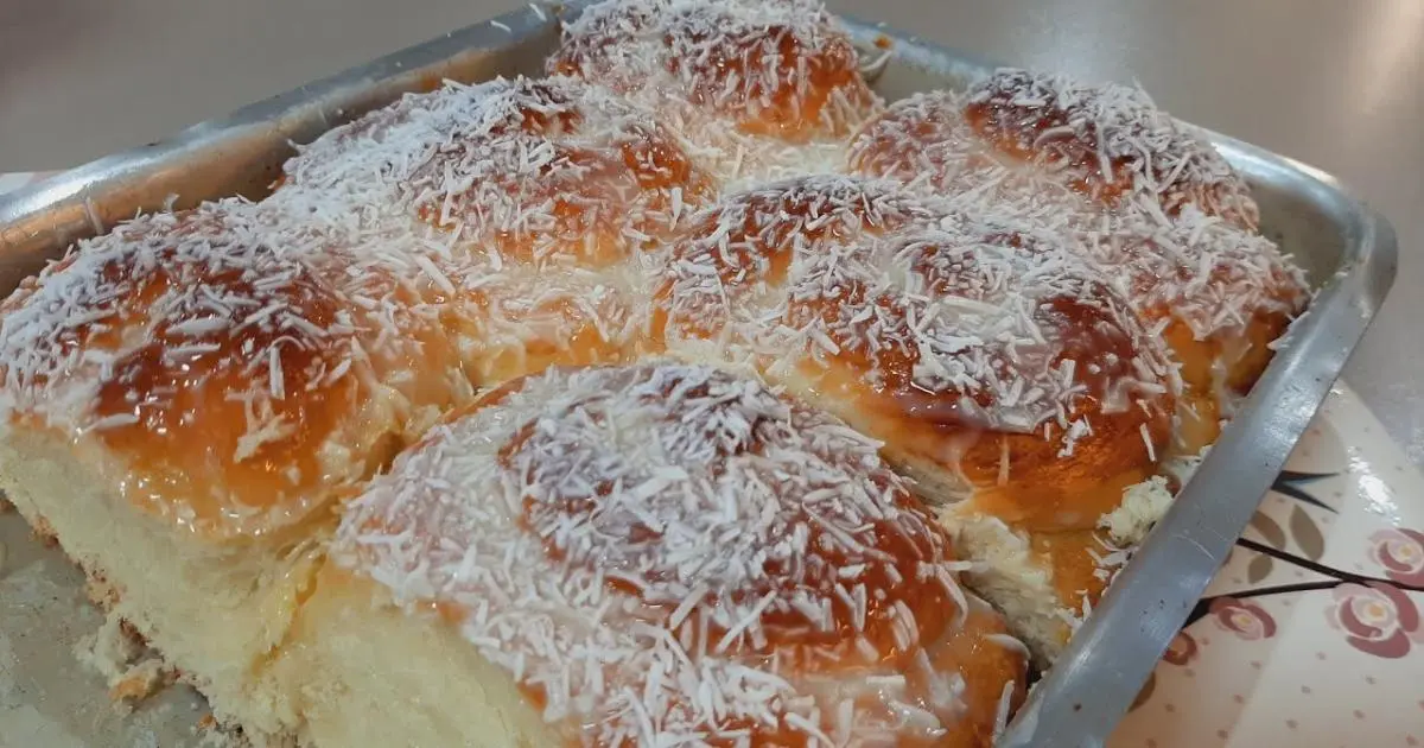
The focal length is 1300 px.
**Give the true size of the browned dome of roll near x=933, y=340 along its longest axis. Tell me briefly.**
Around 9.2 centimeters, longest side.

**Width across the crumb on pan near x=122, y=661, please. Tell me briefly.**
Around 1.0 centimeters, I'd say.

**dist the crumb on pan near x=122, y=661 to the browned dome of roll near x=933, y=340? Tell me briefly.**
I'd say 16.0 centimeters.

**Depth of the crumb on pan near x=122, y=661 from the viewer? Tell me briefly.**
That's 24.2 centimeters.

